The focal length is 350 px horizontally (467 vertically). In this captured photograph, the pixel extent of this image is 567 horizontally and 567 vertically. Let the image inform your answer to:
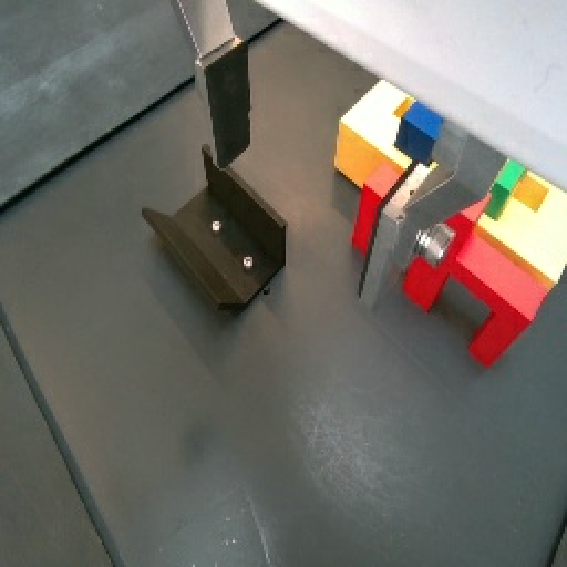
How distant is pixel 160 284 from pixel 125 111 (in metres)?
0.214

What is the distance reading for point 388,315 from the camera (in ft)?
1.093

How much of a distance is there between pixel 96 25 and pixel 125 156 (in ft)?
0.419

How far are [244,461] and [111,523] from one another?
105 mm

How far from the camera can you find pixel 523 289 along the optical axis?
26.6 centimetres

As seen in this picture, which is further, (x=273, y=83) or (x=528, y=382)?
(x=273, y=83)

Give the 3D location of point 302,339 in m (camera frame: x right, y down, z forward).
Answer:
(0.023, 0.040, 0.323)

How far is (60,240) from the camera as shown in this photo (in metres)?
0.375

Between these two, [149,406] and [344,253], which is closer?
[149,406]

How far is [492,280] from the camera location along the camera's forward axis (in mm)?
270

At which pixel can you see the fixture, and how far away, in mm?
(224, 249), 361 mm

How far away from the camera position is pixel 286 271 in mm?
356

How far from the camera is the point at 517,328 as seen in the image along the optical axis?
0.267 meters

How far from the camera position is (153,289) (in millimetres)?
348

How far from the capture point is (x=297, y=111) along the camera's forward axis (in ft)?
1.523

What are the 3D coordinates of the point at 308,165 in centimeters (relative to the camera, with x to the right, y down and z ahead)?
(3.9, -10.8, 42.1)

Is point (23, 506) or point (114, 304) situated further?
point (114, 304)

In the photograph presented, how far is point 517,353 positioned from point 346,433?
0.565 feet
